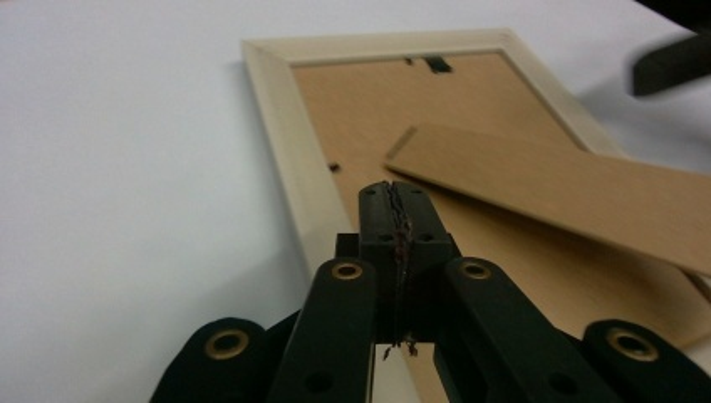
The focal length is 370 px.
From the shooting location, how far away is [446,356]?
0.08 metres

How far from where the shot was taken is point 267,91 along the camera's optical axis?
20.1 centimetres

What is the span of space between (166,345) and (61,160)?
0.352 feet

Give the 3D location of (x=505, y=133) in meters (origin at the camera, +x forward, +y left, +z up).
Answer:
(0.221, -0.091, 0.042)

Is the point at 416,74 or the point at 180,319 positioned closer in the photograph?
the point at 180,319

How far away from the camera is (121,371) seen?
0.13m

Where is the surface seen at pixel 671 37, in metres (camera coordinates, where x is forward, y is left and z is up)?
(0.356, -0.311, 0.161)

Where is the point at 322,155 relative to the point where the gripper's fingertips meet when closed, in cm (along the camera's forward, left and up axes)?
(7.7, 2.1, 1.9)

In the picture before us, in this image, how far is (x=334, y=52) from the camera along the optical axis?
0.750ft

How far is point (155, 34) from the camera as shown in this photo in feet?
0.77

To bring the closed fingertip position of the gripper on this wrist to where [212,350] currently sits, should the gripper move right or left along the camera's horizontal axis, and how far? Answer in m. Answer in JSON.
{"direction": "left", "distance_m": 0.027}

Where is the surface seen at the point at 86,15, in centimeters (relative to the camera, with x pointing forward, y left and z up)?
(23.5, 17.5, 12.1)

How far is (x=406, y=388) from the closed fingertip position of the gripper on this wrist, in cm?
7.5

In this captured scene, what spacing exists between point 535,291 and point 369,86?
14.6 cm

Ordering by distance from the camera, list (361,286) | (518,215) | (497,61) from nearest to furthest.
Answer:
1. (361,286)
2. (518,215)
3. (497,61)

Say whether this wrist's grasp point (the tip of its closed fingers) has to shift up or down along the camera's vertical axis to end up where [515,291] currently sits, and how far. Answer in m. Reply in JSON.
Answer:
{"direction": "down", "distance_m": 0.021}

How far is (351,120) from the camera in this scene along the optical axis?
0.21 m

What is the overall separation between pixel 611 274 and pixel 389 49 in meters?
0.18

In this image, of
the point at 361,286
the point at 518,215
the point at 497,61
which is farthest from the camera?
the point at 497,61

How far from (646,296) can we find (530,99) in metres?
0.13

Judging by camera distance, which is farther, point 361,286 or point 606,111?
point 606,111

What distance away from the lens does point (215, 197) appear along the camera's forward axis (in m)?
0.17

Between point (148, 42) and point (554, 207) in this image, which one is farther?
point (148, 42)

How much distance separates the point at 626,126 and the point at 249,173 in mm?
265

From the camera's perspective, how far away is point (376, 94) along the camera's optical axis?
220mm

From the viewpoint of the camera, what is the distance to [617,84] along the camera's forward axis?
0.29m

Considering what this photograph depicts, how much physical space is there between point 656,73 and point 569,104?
0.157 feet
